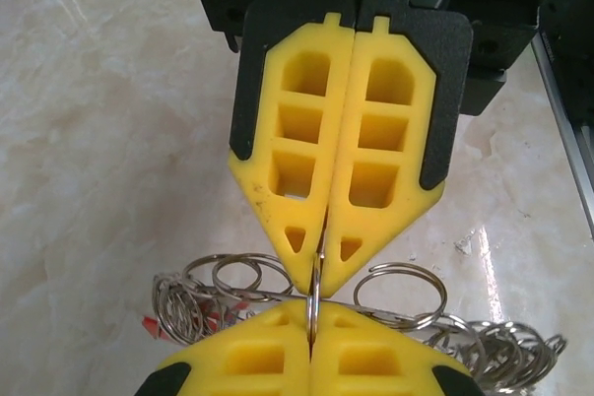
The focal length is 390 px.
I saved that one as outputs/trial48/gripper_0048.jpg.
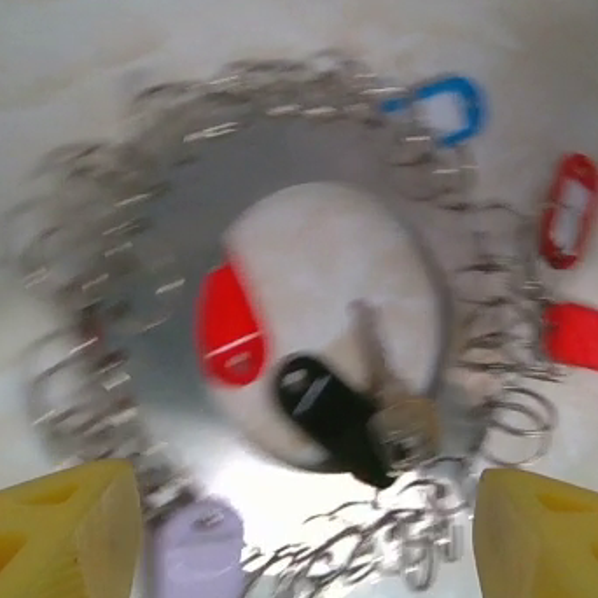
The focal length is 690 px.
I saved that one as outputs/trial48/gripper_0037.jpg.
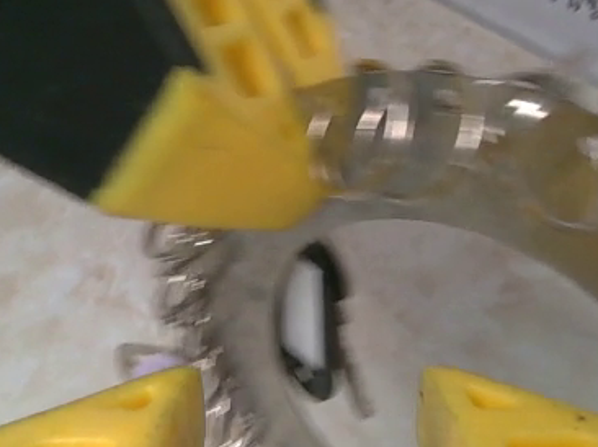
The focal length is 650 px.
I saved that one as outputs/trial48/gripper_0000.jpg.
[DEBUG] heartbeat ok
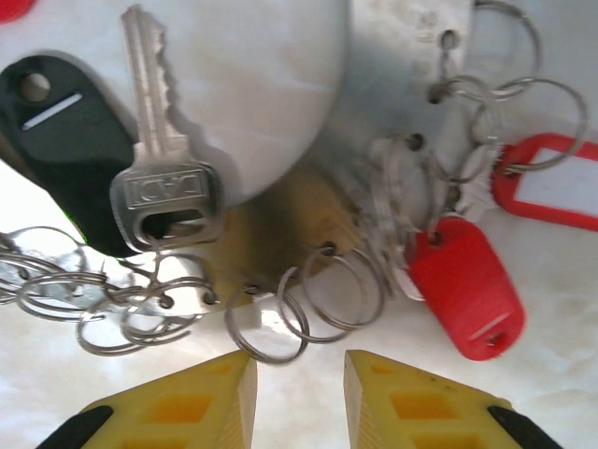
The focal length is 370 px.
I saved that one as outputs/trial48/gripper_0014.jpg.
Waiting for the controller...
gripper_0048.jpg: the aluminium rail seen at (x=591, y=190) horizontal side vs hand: Right
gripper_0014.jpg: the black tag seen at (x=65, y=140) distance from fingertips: 7.7 cm
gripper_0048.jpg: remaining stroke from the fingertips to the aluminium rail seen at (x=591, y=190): 22.0 cm
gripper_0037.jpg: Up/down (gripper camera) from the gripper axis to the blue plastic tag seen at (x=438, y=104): Up
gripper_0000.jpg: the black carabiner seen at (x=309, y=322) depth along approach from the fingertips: 4.0 cm
